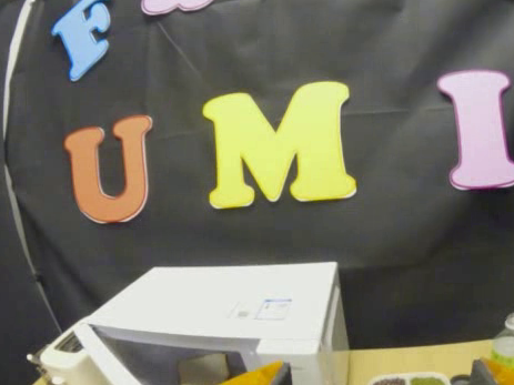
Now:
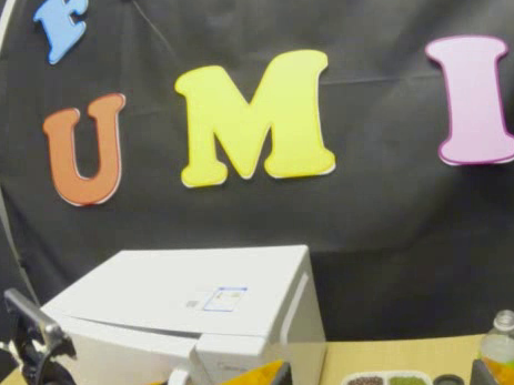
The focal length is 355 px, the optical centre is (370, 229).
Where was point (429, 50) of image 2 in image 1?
[440, 84]
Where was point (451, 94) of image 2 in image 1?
[460, 125]
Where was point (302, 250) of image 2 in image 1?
[333, 266]
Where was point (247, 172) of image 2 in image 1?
[273, 195]
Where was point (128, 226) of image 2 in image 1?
[154, 244]
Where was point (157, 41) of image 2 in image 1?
[183, 65]
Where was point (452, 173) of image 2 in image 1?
[461, 196]
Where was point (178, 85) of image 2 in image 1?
[206, 111]
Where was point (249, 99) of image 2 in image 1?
[275, 127]
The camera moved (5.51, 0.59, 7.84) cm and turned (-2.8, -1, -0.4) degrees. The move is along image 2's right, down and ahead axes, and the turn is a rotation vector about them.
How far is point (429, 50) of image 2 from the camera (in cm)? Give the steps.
Same point in image 1: (440, 84)
Lens distortion: too large to triangulate
Depth ≈ 62.2 cm
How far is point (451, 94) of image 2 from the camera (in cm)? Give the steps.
Same point in image 1: (460, 125)
Lens distortion: too large to triangulate
Depth ≈ 64.6 cm
